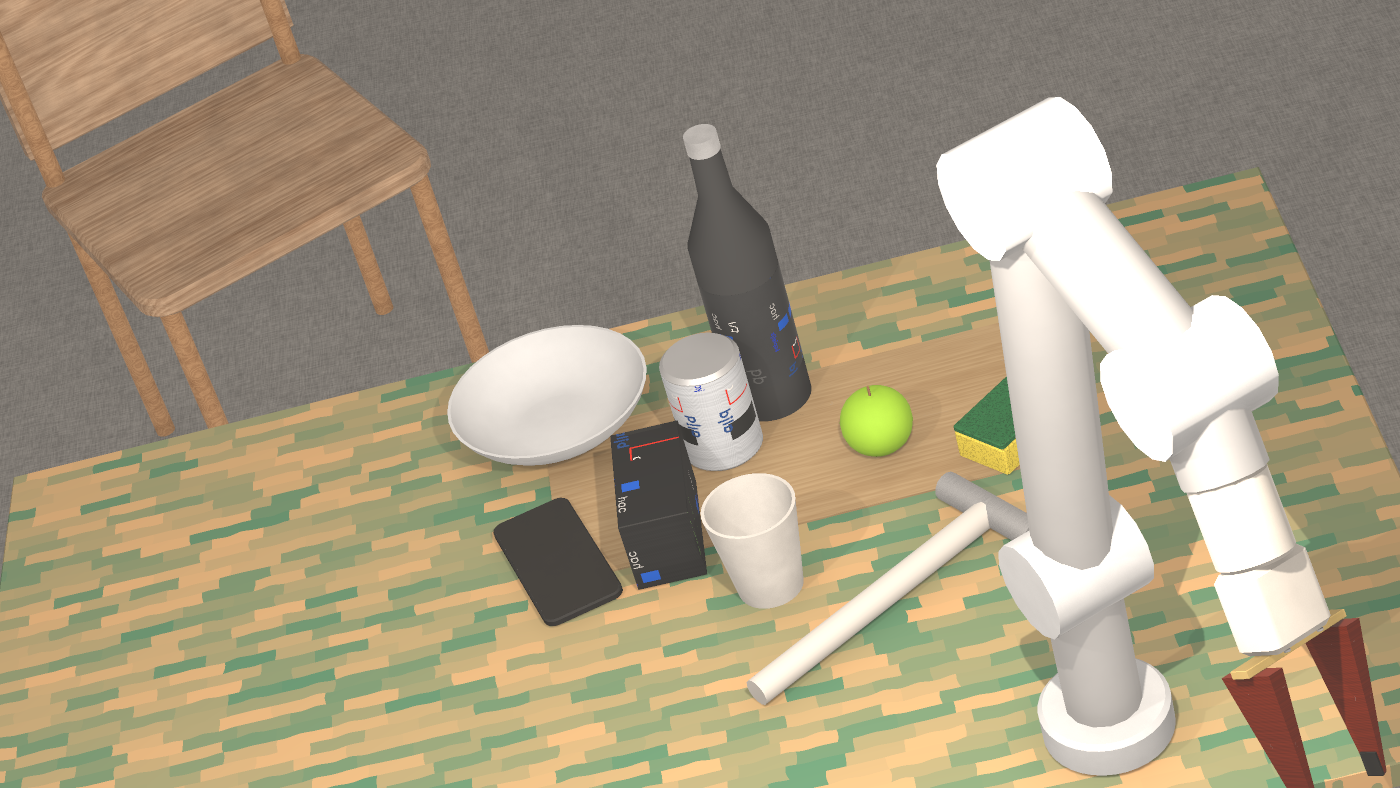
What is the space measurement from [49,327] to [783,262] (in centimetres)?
119.8

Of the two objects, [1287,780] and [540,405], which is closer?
[1287,780]

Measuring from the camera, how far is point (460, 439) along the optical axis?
2.79 metres

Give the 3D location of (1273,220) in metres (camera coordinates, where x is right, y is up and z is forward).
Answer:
(0.544, 0.165, 2.834)

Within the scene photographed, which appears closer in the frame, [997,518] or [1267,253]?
[997,518]

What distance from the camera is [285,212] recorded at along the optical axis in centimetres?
396.1

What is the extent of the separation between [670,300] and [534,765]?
1961 millimetres

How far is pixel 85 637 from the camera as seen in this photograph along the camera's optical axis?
2.76 m

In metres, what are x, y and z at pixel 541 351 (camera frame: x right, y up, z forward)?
(-0.153, 0.041, 2.890)

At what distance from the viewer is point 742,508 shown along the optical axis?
2587 millimetres

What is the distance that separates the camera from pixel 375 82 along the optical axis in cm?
507.8

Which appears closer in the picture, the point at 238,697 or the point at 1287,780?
the point at 1287,780

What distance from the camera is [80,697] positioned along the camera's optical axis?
269.5cm

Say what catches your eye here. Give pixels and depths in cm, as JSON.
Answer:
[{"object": "can", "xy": [711, 401], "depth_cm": 267.6}, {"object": "hammer", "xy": [895, 581], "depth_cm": 253.2}]

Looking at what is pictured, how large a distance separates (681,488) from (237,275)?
1.45 metres

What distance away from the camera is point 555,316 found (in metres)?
4.44

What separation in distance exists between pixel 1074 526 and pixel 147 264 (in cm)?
203.3

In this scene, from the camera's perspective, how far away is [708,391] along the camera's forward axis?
266.9 centimetres
